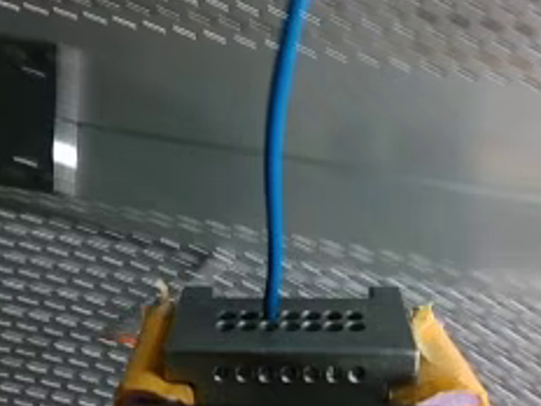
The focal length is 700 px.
Length of the straight line joining the spot at pixel [521, 57] and the spot at pixel [521, 302] (cm)? Just the number.
Answer: 16.0
Length of the straight line joining the spot at pixel [164, 234] and the spot at pixel [54, 57] (cm)? Just the number.
Answer: 13.8
Length of the straight line joining the spot at pixel [26, 166] and the spot at pixel [311, 19] (cm)? Just the number.
Answer: 21.8
Say the depth of the spot at pixel [332, 150]. Give it in cm. Just the number.
Answer: 46.6
